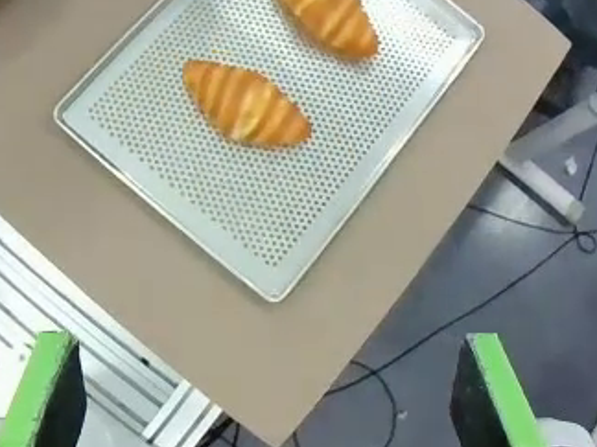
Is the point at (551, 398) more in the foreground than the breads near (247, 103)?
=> No
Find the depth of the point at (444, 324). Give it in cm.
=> ~163.8 centimetres
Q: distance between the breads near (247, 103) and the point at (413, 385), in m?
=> ~1.137 metres
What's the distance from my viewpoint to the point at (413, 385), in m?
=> ~1.606 metres
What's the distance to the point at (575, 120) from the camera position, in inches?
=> ~52.3 inches
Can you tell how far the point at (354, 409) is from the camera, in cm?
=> ~157.6 centimetres
